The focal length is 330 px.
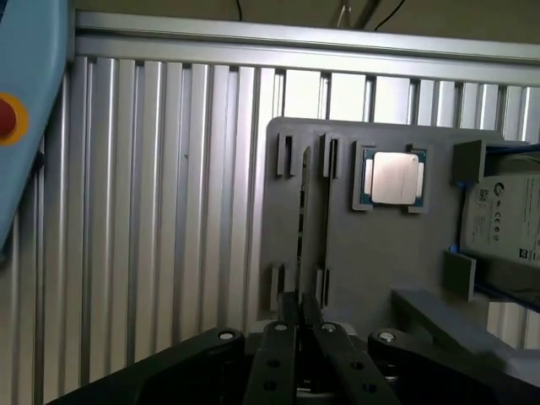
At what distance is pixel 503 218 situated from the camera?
23.8 cm

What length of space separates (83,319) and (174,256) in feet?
0.331

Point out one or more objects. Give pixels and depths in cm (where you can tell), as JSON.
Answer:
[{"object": "ram", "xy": [300, 219]}, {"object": "processor chip", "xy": [393, 178], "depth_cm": 27.4}, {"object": "silver hard drive", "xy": [504, 226], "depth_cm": 23.7}, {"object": "grey holder plate", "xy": [379, 253], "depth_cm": 29.0}]

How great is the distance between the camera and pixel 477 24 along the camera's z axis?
115.5 centimetres

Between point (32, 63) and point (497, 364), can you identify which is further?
point (32, 63)

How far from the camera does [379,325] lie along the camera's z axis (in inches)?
11.58

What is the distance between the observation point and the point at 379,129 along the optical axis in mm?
285

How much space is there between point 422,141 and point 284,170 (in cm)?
12.3

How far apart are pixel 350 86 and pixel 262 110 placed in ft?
0.262

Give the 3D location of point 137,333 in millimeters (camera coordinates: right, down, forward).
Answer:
(-117, 113, 292)

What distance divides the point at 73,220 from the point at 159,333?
0.409ft

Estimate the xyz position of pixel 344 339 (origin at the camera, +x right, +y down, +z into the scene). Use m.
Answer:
(0.023, 0.040, 0.100)

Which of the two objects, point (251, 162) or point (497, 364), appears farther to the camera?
point (251, 162)

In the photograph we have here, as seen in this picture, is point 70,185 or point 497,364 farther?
point 70,185

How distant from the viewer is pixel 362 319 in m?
0.293

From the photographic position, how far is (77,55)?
0.920 feet

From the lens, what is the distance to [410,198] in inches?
10.83

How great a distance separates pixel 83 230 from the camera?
28.8 cm
